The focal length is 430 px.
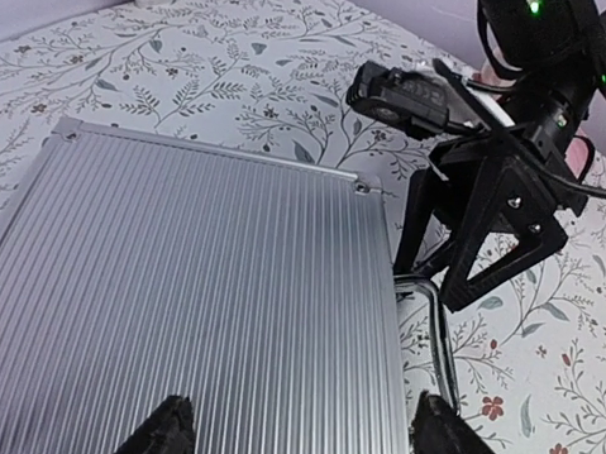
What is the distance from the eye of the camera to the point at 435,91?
21.6 cm

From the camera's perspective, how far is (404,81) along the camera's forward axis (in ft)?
0.695

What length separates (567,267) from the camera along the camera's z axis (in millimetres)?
345

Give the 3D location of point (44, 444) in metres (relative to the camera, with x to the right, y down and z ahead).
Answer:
(-0.093, 0.081, 0.125)

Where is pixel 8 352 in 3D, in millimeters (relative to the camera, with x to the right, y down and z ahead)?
(-118, 52, 142)

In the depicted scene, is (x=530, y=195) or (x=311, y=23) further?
(x=311, y=23)

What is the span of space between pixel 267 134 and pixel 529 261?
9.38 inches

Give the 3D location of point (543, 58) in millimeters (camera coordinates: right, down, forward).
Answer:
(149, -101, 223)

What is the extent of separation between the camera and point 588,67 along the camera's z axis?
0.233 metres

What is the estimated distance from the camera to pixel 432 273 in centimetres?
26.6

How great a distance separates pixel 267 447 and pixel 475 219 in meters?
0.145

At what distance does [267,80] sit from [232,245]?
0.270 metres

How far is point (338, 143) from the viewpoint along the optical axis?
380 mm

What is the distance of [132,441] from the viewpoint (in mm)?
72

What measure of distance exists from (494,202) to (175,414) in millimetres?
179

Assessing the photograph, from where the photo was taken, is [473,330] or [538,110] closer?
[538,110]

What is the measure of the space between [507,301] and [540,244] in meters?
0.108

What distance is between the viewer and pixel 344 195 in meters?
0.247

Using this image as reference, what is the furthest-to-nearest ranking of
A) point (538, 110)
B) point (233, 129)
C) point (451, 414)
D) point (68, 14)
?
1. point (68, 14)
2. point (233, 129)
3. point (538, 110)
4. point (451, 414)

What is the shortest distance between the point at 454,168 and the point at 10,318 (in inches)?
9.75

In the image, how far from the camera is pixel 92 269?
177 mm

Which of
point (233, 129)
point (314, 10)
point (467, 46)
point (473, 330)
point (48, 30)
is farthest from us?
point (467, 46)

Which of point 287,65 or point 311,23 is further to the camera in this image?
point 311,23
